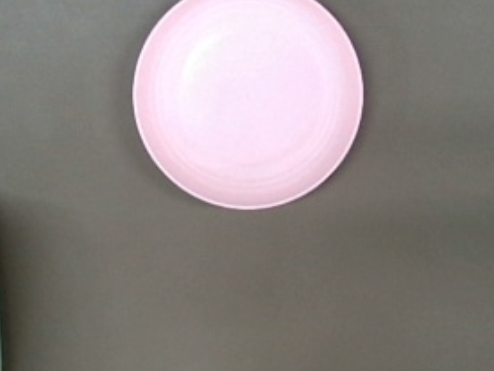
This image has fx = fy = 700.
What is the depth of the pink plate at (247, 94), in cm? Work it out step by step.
True span ≈ 20.2 cm
Opposite edges: (133, 94), (364, 94)
Span in the image = 364 − 133 = 231 px
Distance = focal length × true span / span in the image = 700 × 20.2 / 231 = 61.2 cm
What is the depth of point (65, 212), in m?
0.647
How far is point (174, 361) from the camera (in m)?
0.666
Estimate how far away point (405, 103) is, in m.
0.624
